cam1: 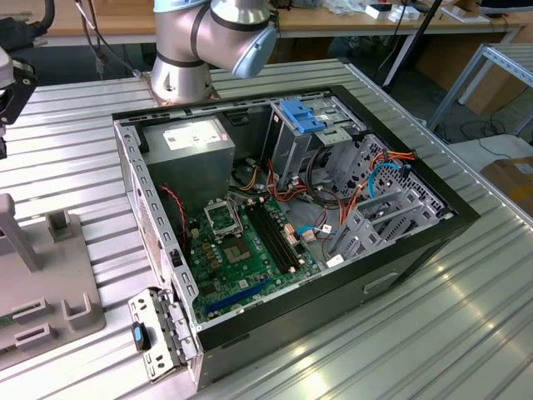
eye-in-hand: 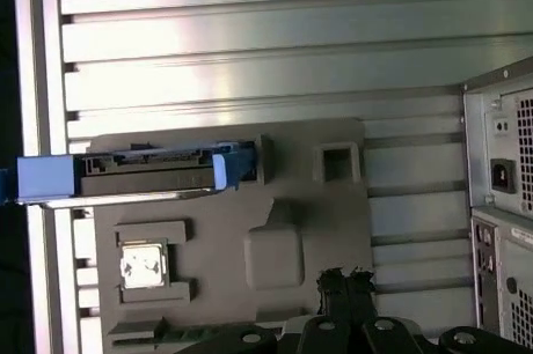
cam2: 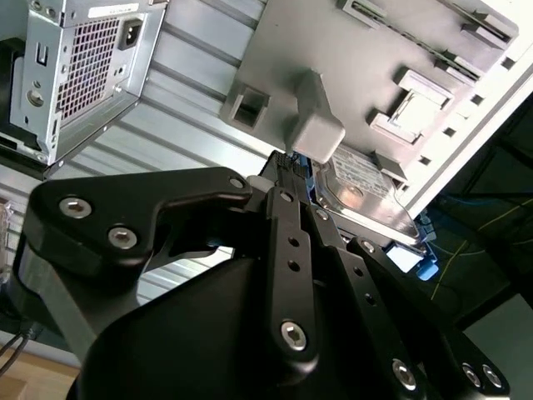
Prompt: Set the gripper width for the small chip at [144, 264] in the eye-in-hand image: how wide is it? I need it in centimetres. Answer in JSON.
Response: {"value_cm": 3.4}

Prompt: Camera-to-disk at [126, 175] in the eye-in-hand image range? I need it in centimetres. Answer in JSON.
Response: {"value_cm": 21.5}

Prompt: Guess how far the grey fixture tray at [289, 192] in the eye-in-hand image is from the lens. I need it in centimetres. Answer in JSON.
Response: {"value_cm": 36.4}

